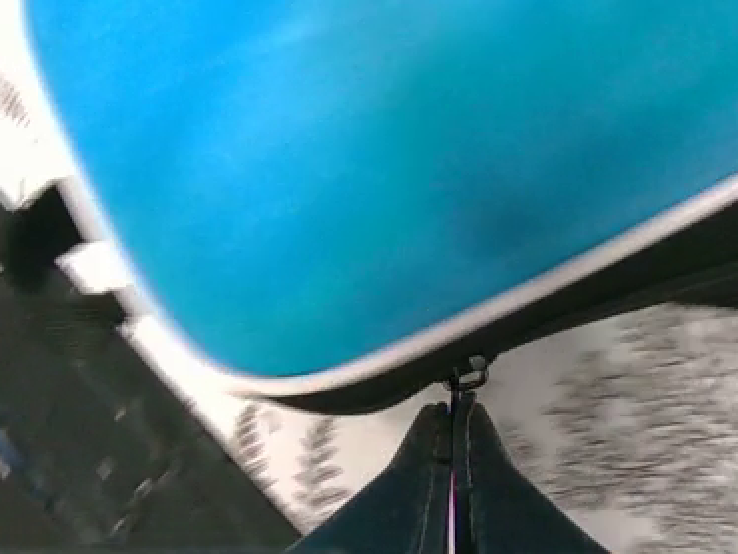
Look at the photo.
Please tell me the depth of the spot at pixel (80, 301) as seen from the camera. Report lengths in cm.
20.5cm.
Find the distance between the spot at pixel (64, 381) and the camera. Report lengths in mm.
215mm.
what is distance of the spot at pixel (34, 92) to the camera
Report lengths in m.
0.192m.
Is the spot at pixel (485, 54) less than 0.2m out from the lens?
Yes.
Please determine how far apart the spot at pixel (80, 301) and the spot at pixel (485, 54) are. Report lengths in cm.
12.7cm.
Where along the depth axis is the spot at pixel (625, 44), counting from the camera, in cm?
11.9cm.
